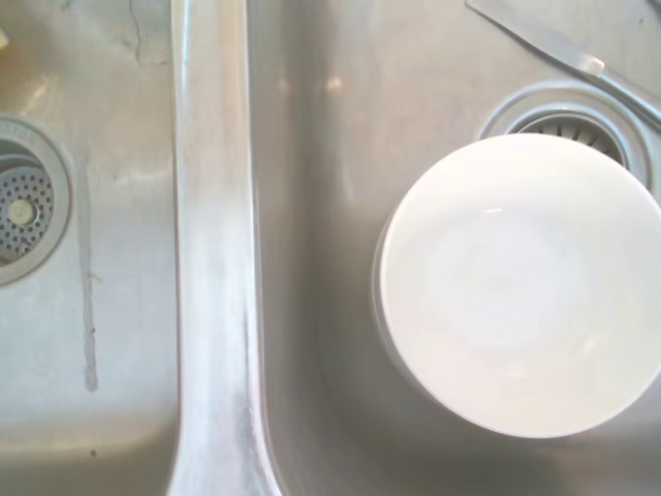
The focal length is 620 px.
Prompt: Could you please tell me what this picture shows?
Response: It shows a metal double sink seen from above, with round white dishware and a knife in the right basin.

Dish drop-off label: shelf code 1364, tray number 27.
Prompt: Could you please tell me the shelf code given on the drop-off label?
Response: The shelf code is 1364.

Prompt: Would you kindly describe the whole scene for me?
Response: This is a view down into a stainless steel sink with two basins separated by a divider. The right basin holds round white dishware partly covering the drain, with a metal knife near the top corner. The left basin has a drain with a perforated strainer and a few marks on its surface.

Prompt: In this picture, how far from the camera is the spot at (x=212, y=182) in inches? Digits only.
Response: 8.8

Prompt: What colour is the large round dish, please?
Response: White.

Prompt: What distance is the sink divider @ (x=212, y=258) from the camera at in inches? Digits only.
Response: 8.7

